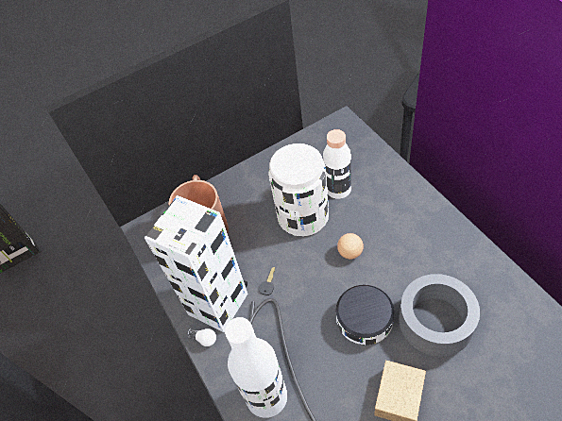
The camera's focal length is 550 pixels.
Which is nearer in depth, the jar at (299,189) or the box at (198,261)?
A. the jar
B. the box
B. the box
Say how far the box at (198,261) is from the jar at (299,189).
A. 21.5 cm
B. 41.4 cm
A. 21.5 cm
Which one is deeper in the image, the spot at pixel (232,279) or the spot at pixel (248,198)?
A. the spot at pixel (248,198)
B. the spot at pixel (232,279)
A. the spot at pixel (248,198)
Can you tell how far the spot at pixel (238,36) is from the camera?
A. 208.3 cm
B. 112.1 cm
B. 112.1 cm
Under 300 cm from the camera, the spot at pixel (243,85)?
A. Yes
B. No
A. Yes
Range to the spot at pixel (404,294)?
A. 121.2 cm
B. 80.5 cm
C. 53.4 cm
B. 80.5 cm
